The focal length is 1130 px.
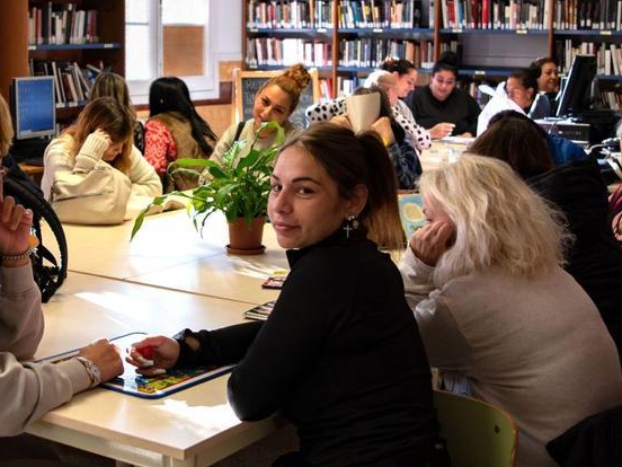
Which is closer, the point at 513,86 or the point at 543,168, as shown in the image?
the point at 543,168

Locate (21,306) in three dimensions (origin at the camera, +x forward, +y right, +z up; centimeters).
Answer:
(220, -57, -14)

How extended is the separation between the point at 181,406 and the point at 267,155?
4.38ft

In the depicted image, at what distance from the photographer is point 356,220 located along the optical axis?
2188 millimetres

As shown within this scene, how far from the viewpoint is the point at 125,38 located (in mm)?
8459

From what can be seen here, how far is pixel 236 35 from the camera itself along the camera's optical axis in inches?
397

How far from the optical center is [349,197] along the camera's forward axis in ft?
7.11

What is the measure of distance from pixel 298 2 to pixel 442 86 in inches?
87.1

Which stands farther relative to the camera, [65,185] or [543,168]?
[65,185]

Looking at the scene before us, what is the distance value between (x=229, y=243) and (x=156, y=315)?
846 millimetres

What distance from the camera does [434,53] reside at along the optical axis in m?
9.34

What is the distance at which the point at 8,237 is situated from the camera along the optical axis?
220cm

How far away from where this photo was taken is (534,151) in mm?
3215

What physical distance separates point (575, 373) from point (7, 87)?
584cm

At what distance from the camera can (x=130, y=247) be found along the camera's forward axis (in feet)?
11.7

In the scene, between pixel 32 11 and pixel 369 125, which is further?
pixel 32 11

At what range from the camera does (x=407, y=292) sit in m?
2.64

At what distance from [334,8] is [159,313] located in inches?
289

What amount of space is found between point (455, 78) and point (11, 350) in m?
6.53

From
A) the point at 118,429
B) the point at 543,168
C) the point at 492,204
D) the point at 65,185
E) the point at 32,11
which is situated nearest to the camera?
the point at 118,429

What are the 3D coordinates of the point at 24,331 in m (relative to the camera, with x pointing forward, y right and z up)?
(2.22, -0.57, -0.19)

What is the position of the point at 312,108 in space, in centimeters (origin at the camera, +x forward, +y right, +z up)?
(603, 1, 66)

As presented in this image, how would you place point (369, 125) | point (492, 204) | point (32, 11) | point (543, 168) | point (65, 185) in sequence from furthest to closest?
point (32, 11) → point (369, 125) → point (65, 185) → point (543, 168) → point (492, 204)
